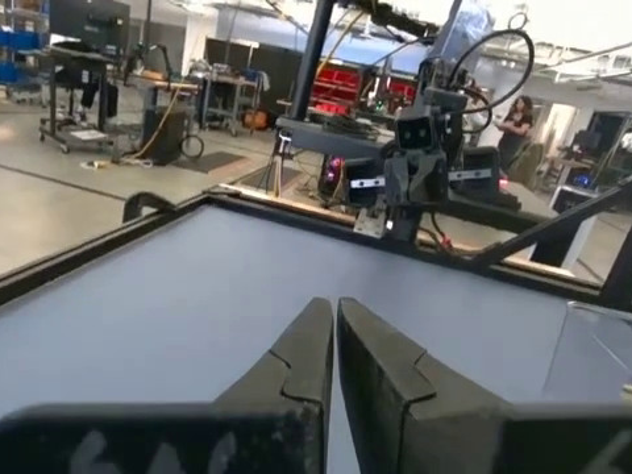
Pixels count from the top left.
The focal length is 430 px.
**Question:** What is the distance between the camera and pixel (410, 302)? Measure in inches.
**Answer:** 22.9 inches

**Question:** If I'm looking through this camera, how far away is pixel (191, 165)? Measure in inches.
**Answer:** 190.1 inches

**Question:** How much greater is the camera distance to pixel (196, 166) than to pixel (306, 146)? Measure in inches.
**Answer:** 143.1 inches

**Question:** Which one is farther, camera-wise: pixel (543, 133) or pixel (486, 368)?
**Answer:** pixel (543, 133)

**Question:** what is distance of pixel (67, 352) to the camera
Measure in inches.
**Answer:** 13.5 inches

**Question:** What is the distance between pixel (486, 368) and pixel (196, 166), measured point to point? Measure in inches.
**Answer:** 186.0 inches

